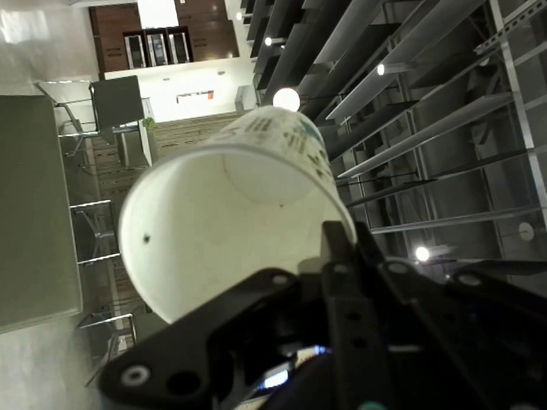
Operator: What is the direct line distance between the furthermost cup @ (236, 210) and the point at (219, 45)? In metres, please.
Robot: 6.798m
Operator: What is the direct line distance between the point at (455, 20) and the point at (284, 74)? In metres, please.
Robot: 2.885m
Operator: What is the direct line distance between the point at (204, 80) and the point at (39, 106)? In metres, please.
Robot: 6.076m
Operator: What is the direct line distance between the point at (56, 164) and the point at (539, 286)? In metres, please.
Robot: 3.050m
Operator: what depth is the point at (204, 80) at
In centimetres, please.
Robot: 655.4cm
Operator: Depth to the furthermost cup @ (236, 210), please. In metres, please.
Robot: 0.241m
